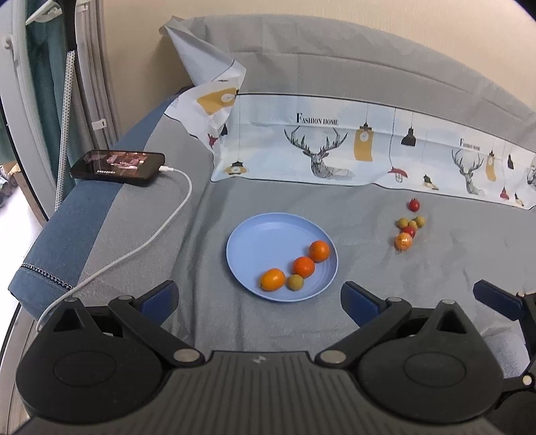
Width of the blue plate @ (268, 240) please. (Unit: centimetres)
19.6 centimetres
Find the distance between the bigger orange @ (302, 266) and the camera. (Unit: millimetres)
404 millimetres
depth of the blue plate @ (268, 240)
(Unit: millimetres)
466 millimetres
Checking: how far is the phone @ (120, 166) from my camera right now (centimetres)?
33.3 centimetres
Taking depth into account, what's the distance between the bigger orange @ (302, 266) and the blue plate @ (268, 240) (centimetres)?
9.1 centimetres
